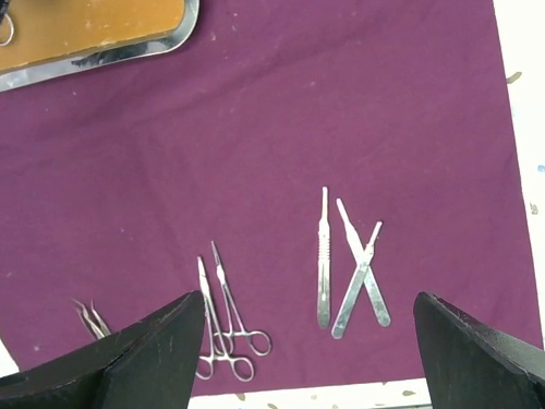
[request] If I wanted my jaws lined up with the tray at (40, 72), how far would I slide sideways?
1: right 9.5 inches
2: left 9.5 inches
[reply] 2
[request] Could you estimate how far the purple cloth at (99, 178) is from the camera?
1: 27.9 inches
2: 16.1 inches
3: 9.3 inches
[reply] 2
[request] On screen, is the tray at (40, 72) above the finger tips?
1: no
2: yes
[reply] 2
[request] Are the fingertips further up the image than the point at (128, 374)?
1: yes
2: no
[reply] 1
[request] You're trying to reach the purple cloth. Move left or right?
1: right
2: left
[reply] 2
